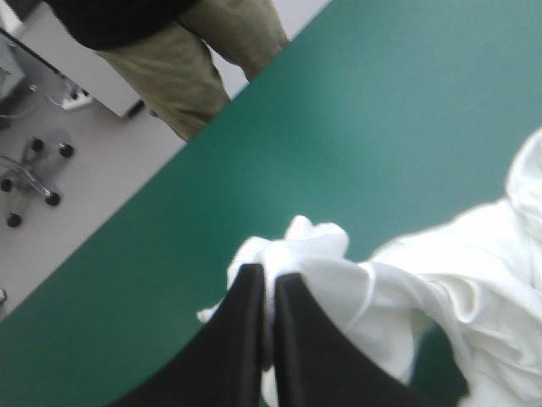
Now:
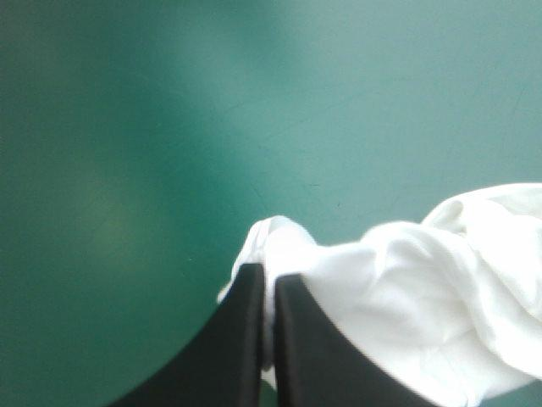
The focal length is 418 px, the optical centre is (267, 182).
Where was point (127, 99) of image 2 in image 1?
hidden
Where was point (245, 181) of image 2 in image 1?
hidden
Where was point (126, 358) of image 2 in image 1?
out of view
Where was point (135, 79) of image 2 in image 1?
hidden
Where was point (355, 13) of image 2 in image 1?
[403, 204]
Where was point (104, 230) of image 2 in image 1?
out of view
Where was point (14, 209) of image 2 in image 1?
out of view
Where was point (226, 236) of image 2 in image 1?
out of view
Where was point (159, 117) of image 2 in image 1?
hidden
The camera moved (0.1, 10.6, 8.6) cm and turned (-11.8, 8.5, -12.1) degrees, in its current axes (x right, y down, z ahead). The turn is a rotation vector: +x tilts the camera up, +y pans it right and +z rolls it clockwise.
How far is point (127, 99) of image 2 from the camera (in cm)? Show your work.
In image 1: hidden, so can't triangulate
Estimated depth ≈ 40.5 cm
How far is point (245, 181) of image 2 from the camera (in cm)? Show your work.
In image 1: hidden, so can't triangulate
Estimated depth ≈ 34.8 cm
